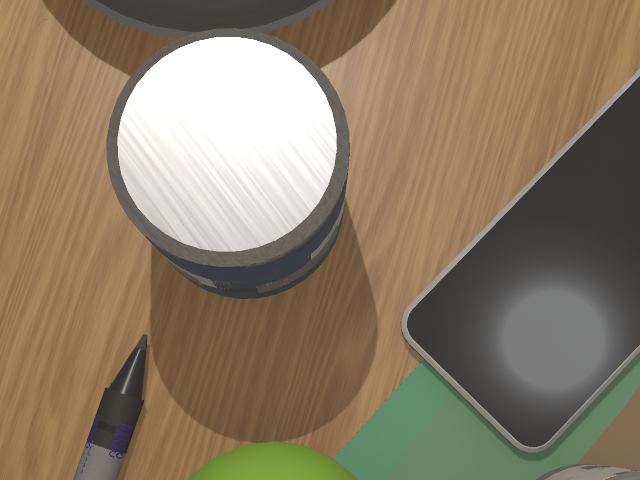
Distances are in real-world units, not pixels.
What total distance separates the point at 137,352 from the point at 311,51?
0.135 metres

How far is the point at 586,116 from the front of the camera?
19.64 inches

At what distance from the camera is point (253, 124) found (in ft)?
1.266

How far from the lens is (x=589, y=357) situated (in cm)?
47.6

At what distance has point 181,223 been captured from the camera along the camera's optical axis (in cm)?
38.2

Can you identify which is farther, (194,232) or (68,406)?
(68,406)

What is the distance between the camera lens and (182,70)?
0.388 m

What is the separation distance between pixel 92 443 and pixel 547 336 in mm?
172

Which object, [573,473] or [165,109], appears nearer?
[165,109]

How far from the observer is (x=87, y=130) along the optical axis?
498 mm

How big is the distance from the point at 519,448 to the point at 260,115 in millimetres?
170

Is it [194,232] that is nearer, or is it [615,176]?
[194,232]

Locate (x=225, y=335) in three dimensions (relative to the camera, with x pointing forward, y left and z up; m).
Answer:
(0.487, 0.036, -0.036)

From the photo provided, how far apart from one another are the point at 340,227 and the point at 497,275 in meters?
0.062

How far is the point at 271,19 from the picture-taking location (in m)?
0.474

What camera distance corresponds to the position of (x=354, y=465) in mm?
479

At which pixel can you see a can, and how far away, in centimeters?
[232, 160], 38.4 centimeters

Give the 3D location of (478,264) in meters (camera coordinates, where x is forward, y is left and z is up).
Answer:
(0.481, -0.059, -0.009)
